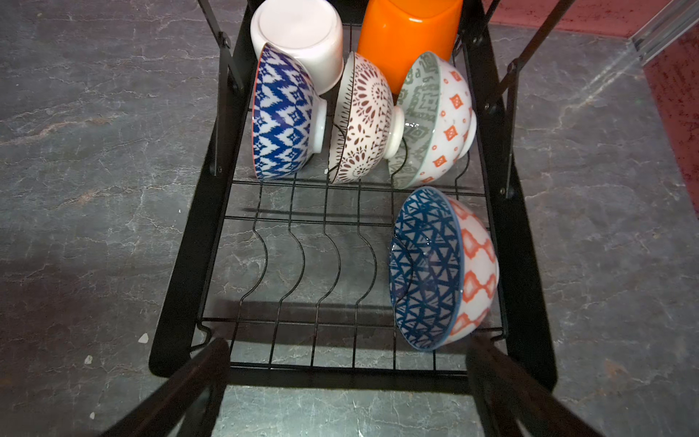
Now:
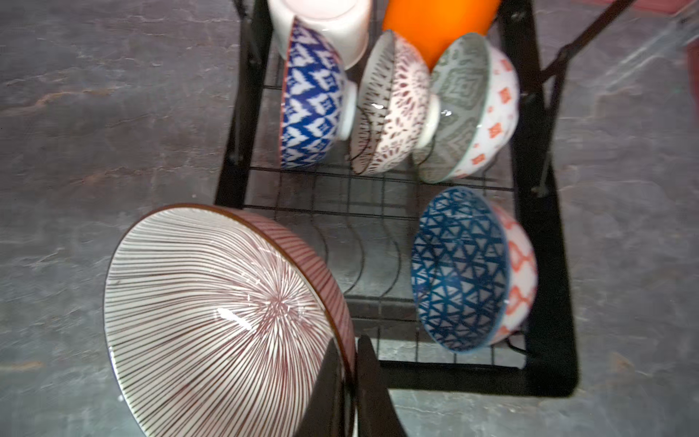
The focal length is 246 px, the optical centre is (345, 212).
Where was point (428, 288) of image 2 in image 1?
[405, 293]
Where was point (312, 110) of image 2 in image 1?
[281, 121]
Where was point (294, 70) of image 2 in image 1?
[263, 86]
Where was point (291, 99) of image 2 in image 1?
[260, 111]
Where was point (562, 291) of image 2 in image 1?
[534, 288]
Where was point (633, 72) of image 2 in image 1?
[595, 87]
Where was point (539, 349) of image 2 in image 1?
[520, 352]
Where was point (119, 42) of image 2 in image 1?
[122, 78]
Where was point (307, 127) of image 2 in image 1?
[277, 136]
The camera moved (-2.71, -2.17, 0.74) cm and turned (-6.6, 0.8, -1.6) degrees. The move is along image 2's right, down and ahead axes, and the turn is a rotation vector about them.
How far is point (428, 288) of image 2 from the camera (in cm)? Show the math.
Match in image 1: (405, 293)
Lens distortion: small
With the camera's turn undone = (405, 293) rotated by (6.6, -0.8, 1.6) degrees = (398, 264)
Parallax in x = 398 - 428 = -30 px
Pixels from centre = 398 - 345 = 53 px
Depth = (focal length · move right - pixels from centre · move ahead) / parallax = (246 · (-2.71) - 53 · 0.74) / (-30) = (-666.66 - 39.22) / (-30) = -705.88 / (-30) = 23.5 cm
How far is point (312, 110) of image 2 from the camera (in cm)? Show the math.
Match in image 1: (281, 121)
Lens distortion: small
With the camera's turn undone = (281, 121) rotated by (6.6, -0.8, 1.6) degrees = (277, 85)
Parallax in x = 277 - 312 = -35 px
Pixels from centre = 277 - 345 = -68 px
Depth = (focal length · move right - pixels from centre · move ahead) / parallax = (246 · (-2.71) - (-68) · 0.74) / (-35) = (-666.66 - (-50.32)) / (-35) = -616.34 / (-35) = 17.6 cm
